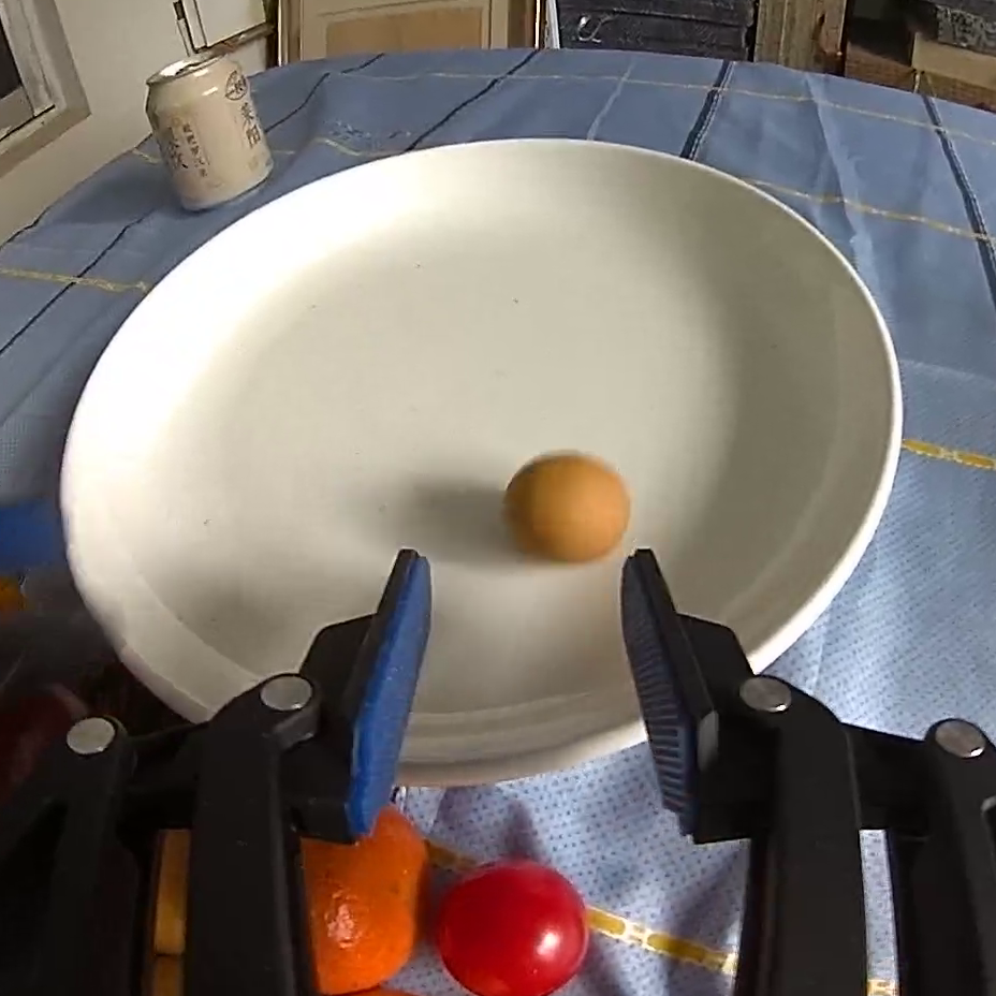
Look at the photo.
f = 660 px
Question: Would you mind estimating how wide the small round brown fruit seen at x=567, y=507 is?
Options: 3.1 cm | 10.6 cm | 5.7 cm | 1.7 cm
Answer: 3.1 cm

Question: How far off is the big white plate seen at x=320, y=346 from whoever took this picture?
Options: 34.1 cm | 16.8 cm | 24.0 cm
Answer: 24.0 cm

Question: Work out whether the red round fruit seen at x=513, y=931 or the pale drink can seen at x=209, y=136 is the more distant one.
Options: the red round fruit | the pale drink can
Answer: the pale drink can

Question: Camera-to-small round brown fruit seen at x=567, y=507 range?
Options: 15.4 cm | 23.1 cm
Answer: 15.4 cm

